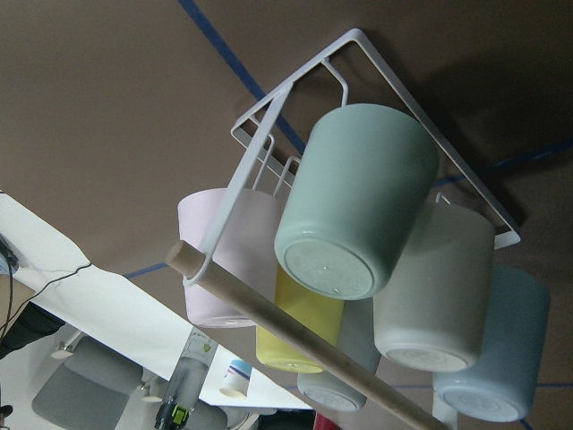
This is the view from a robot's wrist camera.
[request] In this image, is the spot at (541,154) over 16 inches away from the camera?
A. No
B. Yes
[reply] A.
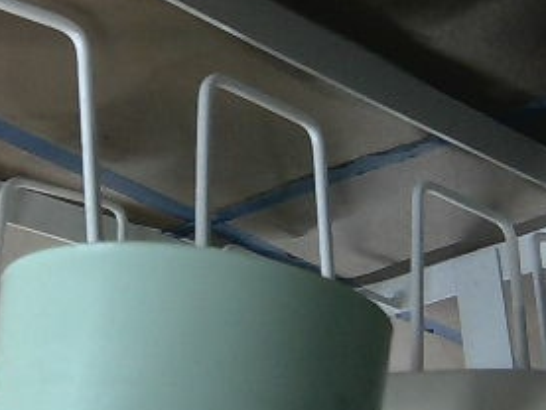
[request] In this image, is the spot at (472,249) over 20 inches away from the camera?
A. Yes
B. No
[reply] B.
